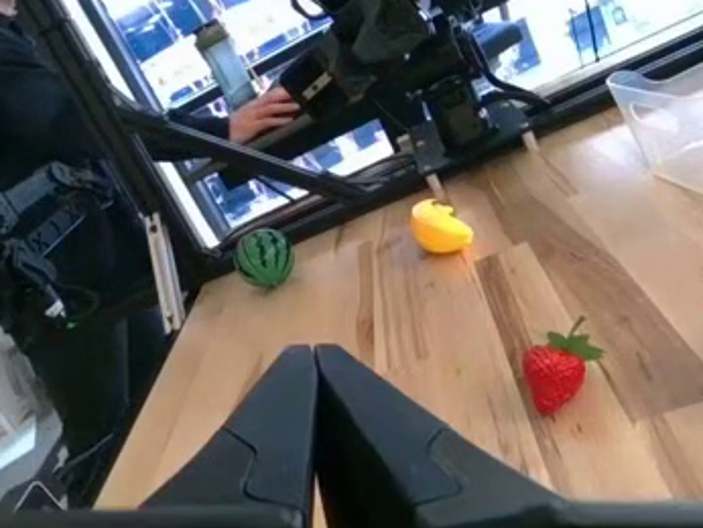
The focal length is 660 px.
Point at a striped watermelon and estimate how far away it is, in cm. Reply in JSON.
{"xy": [265, 250], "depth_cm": 68.4}
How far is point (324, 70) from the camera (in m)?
0.608
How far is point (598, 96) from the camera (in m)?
0.684
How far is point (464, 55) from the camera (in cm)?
67.9
